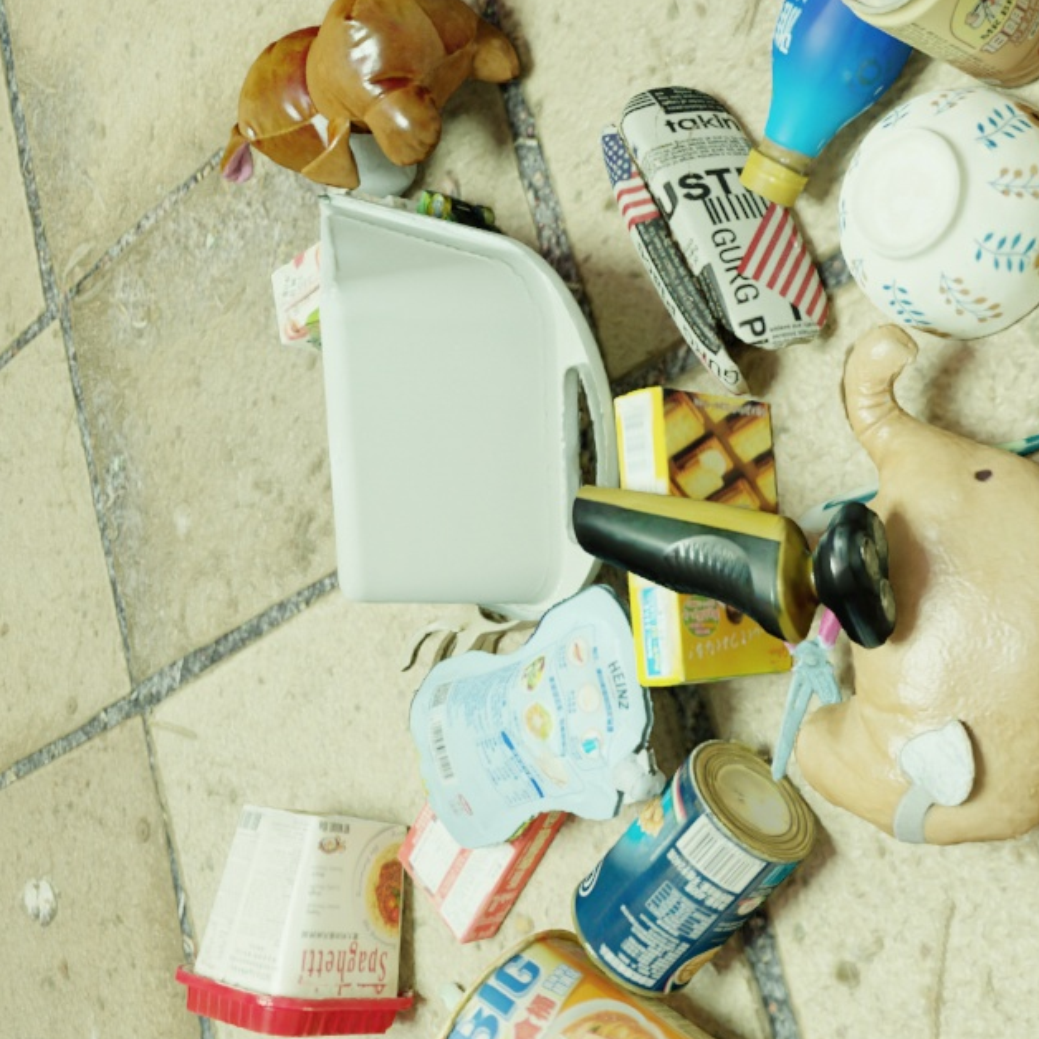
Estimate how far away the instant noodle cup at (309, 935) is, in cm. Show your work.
Edge pixels: (176, 971), (401, 971)
True span ≈ 13.6 cm
Span in pixels = 401 - 176 = 225 px
Focal length ≈ 1520 px
Depth = focal length · true span / span in pixels = 1520 · 13.6 / 225 = 91.9 cm
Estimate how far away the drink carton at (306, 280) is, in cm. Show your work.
Edge pixels: (384, 197), (284, 345)
True span ≈ 11.1 cm
Span in pixels = √((384 - 284)² + (345 - 197)²) = 179 px
Depth = focal length · true span / span in pixels = 1520 · 11.1 / 179 = 94.3 cm
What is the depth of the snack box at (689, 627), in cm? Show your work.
Edge pixels: (689, 390), (711, 682)
True span ≈ 14.3 cm
Span in pixels = √((711 - 689)² + (682 - 390)²) = 293 px
Depth = focal length · true span / span in pixels = 1520 · 14.3 / 293 = 74.2 cm
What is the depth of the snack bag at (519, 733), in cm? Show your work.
Edge pixels: (418, 755), (646, 693)
True span ≈ 12.2 cm
Span in pixels = √((646 - 418)² + (755 - 693)²) = 236 px
Depth = focal length · true span / span in pixels = 1520 · 12.2 / 236 = 78.6 cm
